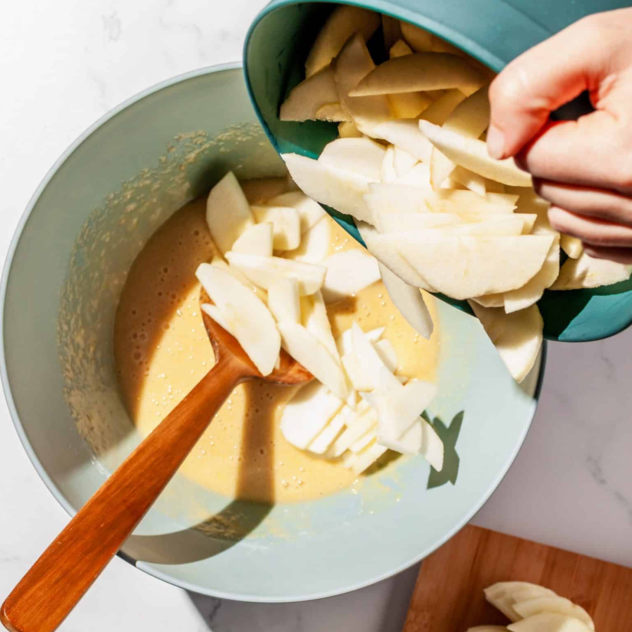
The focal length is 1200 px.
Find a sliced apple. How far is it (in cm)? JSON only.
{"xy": [472, 260], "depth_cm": 51.2}
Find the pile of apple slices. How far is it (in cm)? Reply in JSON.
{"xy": [298, 321], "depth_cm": 66.4}
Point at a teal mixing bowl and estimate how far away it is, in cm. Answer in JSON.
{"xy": [99, 426], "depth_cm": 65.4}
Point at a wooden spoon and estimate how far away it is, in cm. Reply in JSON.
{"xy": [129, 495], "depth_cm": 58.3}
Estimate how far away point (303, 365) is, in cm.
66.6
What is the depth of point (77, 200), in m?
0.62
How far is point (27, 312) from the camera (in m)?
0.61
